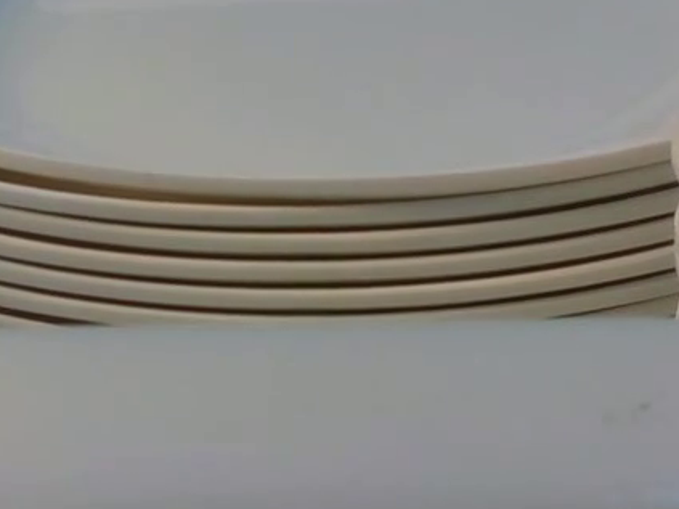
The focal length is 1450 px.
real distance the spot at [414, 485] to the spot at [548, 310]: 197 millimeters
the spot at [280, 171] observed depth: 342 millimeters
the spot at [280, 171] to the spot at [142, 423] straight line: 204 millimeters
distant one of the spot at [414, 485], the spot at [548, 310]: the spot at [548, 310]
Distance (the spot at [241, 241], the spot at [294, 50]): 98 millimeters
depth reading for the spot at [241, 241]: 317 millimeters
